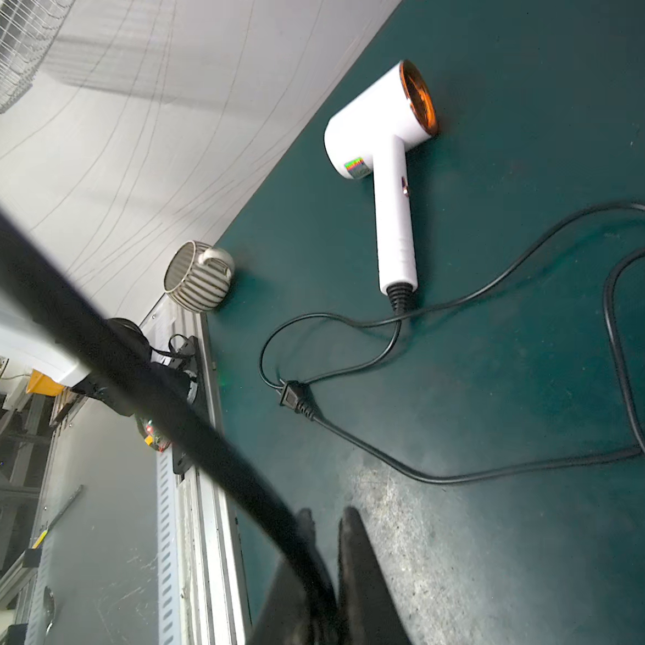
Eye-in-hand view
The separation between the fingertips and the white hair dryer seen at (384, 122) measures 15 inches.
